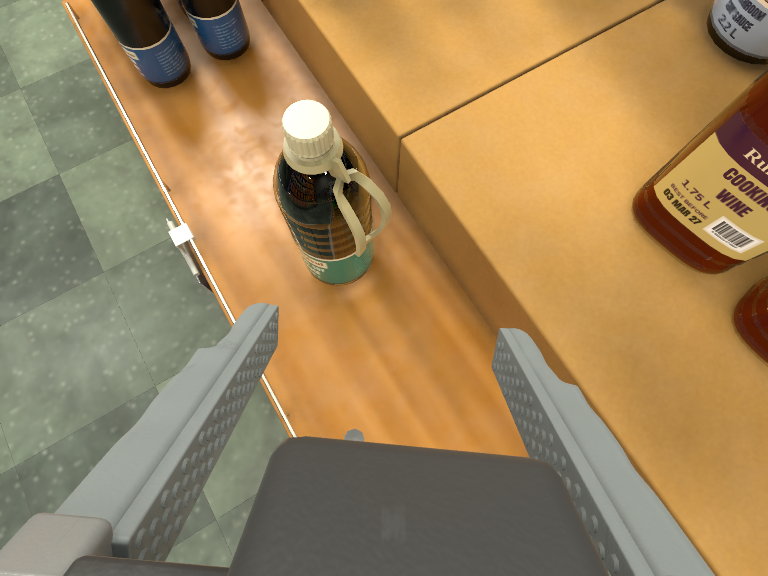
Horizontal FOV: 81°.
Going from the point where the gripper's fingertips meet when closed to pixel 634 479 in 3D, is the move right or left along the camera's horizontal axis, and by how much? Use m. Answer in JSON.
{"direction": "right", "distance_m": 0.052}

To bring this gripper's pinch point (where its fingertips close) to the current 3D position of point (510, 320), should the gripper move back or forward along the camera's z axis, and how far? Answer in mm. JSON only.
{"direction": "forward", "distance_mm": 327}

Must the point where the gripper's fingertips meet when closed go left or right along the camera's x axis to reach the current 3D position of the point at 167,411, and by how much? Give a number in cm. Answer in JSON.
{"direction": "left", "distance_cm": 4.9}

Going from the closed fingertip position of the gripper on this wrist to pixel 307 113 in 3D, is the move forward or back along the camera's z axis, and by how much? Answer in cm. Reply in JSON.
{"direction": "forward", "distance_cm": 17.0}

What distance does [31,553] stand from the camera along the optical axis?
0.063 meters

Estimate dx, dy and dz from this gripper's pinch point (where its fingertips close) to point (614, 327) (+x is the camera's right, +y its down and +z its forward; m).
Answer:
(0.226, 0.021, 0.273)

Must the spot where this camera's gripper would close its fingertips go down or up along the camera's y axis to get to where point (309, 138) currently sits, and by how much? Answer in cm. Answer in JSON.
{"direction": "up", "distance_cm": 12.9}

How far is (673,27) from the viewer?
21.86 inches

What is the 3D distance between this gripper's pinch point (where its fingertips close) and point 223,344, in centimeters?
6.1

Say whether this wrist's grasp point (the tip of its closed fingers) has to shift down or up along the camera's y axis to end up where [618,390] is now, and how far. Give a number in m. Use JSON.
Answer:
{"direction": "down", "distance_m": 0.079}

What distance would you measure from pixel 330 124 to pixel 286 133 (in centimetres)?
3.4

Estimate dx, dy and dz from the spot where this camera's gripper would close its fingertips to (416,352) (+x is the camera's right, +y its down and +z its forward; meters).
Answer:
(0.040, 0.063, 0.396)

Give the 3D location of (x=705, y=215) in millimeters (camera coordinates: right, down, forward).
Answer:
(282, -64, 393)

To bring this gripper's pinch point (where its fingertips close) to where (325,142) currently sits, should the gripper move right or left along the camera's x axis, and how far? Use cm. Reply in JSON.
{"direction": "left", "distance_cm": 4.6}

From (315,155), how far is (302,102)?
0.040 m

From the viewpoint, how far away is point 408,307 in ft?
1.906

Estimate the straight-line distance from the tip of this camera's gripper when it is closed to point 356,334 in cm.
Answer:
40.6

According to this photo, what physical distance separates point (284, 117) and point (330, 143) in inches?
1.54

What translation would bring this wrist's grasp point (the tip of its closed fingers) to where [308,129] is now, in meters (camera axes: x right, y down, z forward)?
(-0.057, -0.136, 0.166)

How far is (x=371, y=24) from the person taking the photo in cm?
55.5
